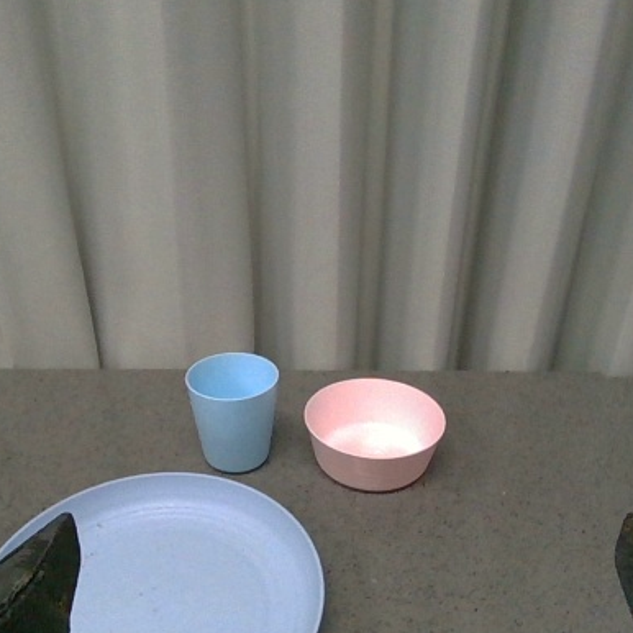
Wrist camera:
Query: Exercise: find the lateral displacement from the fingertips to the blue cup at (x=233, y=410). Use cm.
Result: left: 4.7cm
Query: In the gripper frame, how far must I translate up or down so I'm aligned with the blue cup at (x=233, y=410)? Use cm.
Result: down: 20.6cm
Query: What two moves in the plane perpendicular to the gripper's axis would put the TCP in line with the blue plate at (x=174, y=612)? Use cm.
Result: left: 7.9cm; down: 27.4cm
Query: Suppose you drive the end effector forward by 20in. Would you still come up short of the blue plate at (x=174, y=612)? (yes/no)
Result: no
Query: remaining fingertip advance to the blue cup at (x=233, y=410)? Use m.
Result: 0.359m
